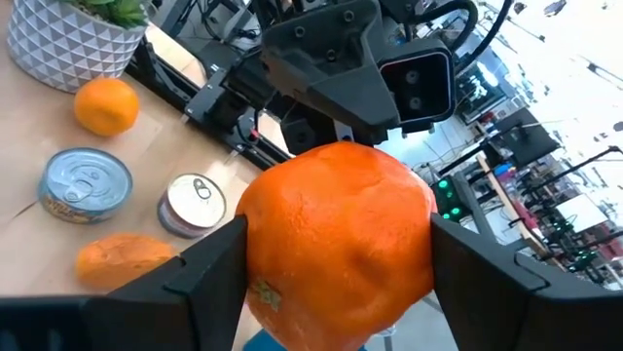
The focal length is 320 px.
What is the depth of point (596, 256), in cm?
295.3
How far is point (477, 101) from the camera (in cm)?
515.8
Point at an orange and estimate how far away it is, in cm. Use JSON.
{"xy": [335, 243], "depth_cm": 8.7}
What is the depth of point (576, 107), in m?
4.087
